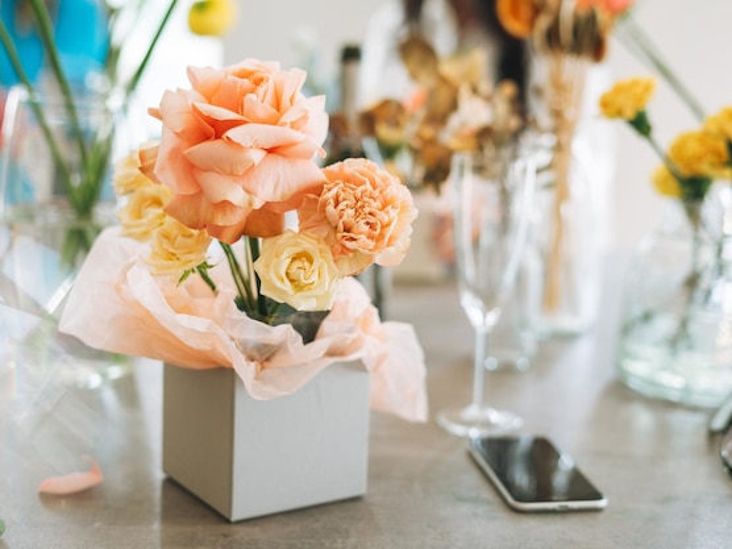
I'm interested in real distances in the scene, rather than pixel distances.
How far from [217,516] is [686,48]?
114 inches

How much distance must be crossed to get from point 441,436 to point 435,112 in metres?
0.49

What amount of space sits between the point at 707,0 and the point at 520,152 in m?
2.54

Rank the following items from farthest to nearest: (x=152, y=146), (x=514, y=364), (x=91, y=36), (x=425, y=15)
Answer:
(x=425, y=15) → (x=91, y=36) → (x=514, y=364) → (x=152, y=146)

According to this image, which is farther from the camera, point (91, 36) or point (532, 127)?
point (91, 36)

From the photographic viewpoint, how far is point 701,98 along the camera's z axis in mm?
3103

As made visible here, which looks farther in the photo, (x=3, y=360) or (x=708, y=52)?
(x=708, y=52)

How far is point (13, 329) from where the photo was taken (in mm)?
680

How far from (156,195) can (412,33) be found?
27.0 inches

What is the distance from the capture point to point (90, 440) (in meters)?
0.72

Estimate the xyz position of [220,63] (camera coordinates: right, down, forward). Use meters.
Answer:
(-0.59, -0.85, 3.58)

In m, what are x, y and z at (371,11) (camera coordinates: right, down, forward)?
(0.02, -1.07, 3.61)

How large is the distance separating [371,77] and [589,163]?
0.48 meters

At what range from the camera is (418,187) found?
3.92 ft

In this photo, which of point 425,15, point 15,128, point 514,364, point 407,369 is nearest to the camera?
point 407,369

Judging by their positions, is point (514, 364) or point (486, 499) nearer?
point (486, 499)

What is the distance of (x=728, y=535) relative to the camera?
67 cm

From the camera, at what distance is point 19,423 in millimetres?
654

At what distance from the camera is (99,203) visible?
0.91 meters

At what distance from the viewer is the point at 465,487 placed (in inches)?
28.8

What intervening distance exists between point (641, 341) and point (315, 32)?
9.34ft

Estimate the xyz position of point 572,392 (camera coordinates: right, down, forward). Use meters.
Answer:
(0.23, 0.13, 1.01)

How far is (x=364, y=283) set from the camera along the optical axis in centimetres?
113
